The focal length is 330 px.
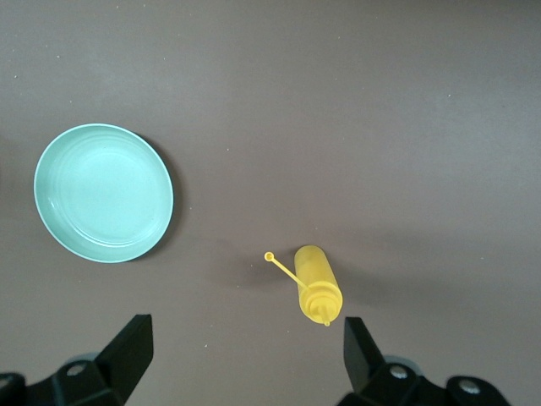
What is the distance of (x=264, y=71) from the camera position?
447 mm

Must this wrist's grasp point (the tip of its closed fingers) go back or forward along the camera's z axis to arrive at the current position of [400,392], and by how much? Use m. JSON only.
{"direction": "back", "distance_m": 0.069}

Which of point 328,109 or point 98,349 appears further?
point 98,349

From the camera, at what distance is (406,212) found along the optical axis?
47.6cm

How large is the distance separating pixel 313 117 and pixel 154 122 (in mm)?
225

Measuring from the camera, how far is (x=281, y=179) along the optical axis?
47.3 cm

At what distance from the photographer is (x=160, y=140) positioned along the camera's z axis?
0.468 metres

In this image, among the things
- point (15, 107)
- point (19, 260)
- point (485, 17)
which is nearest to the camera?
point (485, 17)

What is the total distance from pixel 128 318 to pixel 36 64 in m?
0.396

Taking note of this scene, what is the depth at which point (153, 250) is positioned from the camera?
0.497 metres

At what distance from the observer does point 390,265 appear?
49.1 cm

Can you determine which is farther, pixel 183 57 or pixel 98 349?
pixel 98 349

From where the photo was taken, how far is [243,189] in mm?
477

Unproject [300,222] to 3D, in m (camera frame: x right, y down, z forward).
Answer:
(0.041, 0.027, 0.483)

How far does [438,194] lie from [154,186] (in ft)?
1.345

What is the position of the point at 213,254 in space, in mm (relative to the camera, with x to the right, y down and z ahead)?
(-90, 75, 495)

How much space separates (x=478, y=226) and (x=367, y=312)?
208 mm

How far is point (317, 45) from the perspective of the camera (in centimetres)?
43.9

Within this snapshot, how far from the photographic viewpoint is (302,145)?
0.463 metres

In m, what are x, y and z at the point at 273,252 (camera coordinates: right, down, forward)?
(0.001, 0.072, 0.492)

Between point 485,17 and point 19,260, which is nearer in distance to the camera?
point 485,17

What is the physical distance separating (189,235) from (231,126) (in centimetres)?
17.2

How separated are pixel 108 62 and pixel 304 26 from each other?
27.4cm

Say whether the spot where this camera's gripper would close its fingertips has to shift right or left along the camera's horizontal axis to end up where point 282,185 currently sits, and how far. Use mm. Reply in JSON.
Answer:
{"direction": "right", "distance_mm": 25}

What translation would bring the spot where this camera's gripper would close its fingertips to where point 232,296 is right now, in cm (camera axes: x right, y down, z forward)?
(-5.2, 8.3, 34.3)

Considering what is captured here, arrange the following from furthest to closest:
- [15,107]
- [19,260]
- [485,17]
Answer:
[19,260]
[15,107]
[485,17]

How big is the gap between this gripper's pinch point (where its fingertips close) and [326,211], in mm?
332
